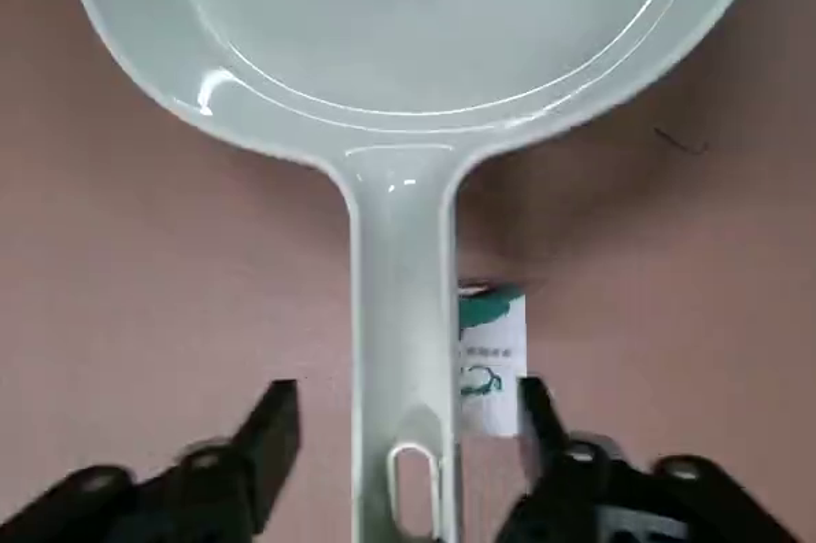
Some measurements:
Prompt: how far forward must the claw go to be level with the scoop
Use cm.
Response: Roughly 5.9 cm.

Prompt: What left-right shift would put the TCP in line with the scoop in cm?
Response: 1.2 cm to the left, approximately.

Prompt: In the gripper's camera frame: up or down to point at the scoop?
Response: Up.

